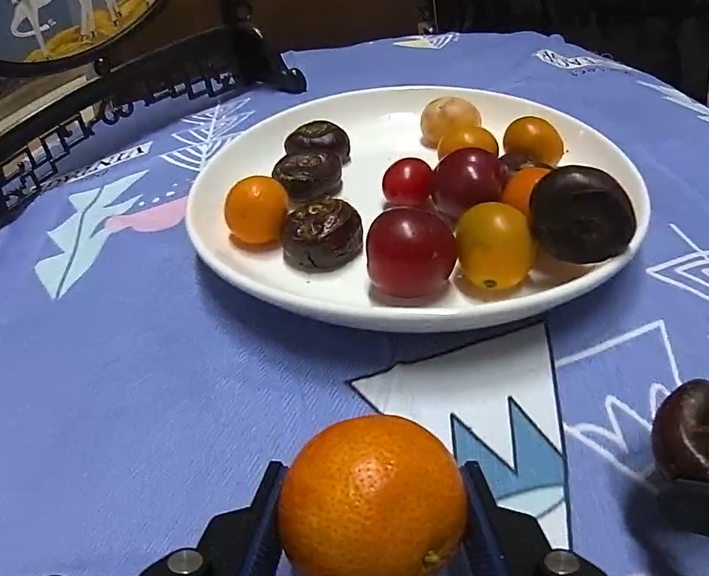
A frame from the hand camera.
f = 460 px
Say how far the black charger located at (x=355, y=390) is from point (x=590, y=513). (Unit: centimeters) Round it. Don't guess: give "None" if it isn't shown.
None
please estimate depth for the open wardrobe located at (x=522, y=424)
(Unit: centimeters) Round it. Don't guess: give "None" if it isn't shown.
None
